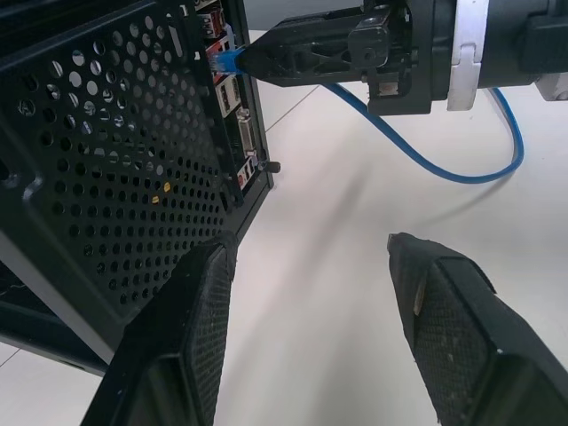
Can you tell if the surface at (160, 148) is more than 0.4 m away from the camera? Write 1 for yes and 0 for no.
0
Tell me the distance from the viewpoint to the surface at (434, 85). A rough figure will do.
0.15 m
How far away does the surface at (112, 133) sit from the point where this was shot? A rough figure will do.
0.14 m
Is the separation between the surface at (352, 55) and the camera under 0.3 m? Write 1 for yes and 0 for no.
1
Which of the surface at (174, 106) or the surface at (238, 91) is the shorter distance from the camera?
the surface at (174, 106)
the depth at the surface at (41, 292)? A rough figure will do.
0.12 m
